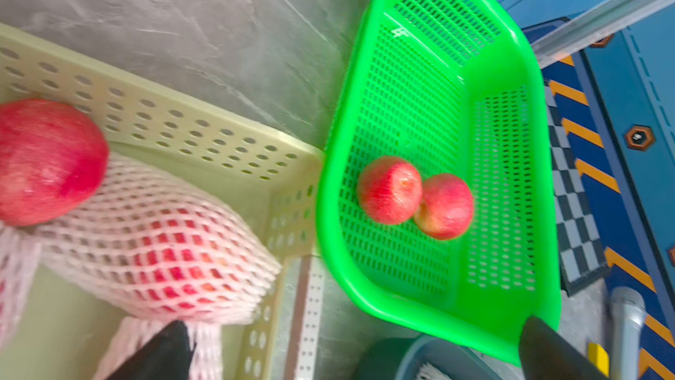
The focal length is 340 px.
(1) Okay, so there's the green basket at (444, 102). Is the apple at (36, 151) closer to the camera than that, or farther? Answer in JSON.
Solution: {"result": "closer"}
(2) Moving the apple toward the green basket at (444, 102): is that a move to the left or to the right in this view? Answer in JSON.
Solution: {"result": "right"}
